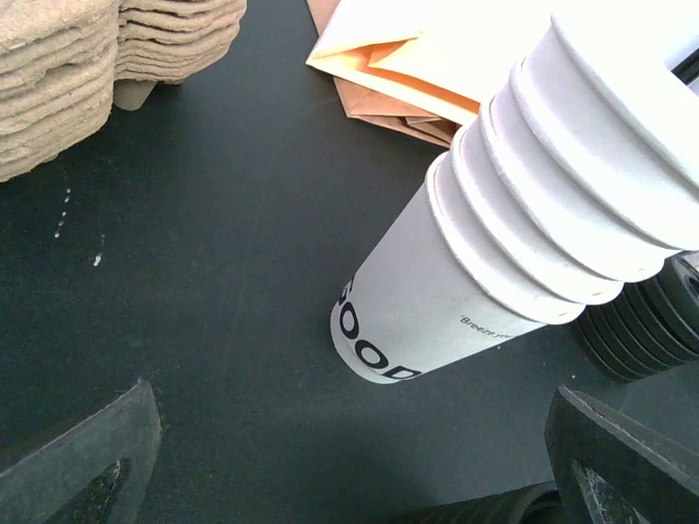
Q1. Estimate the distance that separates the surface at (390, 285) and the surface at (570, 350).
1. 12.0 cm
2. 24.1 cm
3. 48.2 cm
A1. 2

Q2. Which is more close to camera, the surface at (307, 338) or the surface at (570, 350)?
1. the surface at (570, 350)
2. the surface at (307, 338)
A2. 2

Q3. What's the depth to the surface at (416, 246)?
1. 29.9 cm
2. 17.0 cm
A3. 2

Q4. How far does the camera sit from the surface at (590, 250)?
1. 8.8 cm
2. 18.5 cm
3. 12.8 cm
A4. 3

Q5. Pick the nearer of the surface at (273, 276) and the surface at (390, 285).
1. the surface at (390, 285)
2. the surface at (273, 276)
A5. 1

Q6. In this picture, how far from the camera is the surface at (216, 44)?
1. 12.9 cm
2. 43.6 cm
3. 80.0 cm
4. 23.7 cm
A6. 4

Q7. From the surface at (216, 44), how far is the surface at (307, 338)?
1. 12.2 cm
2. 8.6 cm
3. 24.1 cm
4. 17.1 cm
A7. 4

